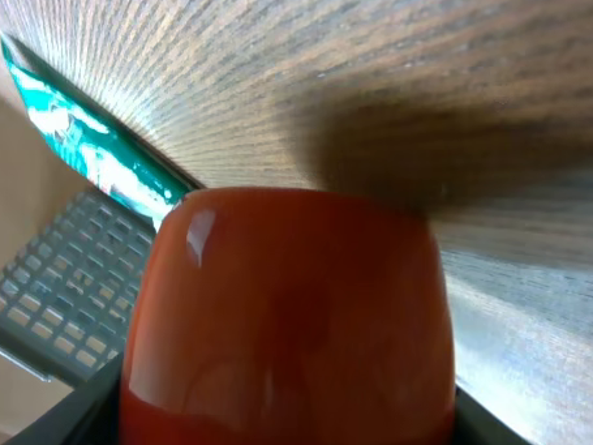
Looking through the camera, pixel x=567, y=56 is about 3.8 centimetres away.
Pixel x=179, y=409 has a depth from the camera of 6.2 centimetres.
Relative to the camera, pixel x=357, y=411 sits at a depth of 6.1 centimetres.
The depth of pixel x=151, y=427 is 6.3 centimetres.
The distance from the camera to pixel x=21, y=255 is 56.7 centimetres.
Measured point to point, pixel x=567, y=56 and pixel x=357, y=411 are 4.9 centimetres apart.
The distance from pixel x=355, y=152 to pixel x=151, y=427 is 5.7 centimetres.
